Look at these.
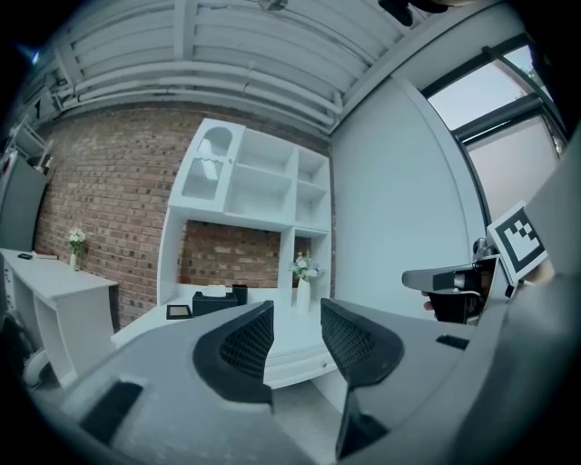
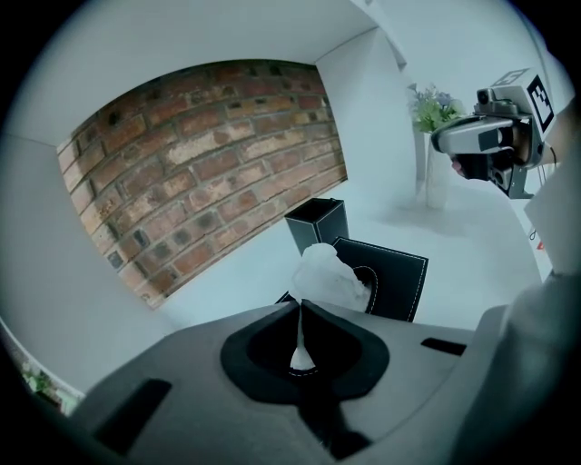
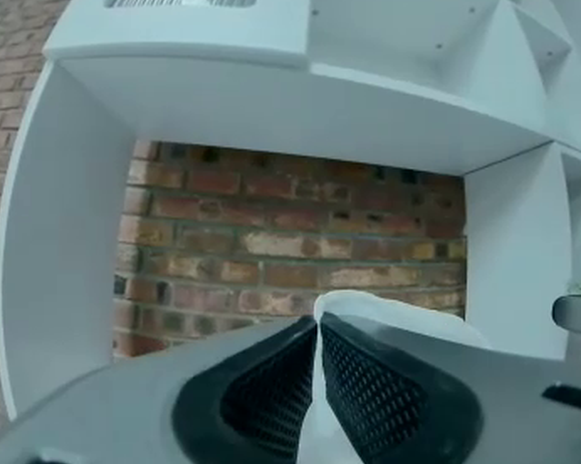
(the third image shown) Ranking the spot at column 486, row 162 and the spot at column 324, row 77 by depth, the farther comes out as the spot at column 486, row 162.
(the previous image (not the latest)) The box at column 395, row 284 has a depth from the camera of 0.108 meters.
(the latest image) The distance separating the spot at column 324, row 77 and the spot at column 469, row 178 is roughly 0.430 meters.
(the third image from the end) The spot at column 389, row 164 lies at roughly 0.826 meters from the camera.
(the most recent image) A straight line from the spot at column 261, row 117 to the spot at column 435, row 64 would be 0.513 meters long.
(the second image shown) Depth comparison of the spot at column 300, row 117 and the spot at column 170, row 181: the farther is the spot at column 300, row 117.
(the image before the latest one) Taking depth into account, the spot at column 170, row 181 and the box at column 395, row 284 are 0.426 meters apart.
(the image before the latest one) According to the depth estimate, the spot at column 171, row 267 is 0.279 meters from the camera.
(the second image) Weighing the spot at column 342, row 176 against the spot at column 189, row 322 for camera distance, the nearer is the spot at column 189, row 322.
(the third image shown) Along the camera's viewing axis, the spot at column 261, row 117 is 0.318 meters out.
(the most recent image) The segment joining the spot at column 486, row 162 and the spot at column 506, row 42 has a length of 0.241 meters.
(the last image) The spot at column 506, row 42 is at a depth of 0.296 meters.
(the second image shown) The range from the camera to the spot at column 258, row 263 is 0.314 meters.
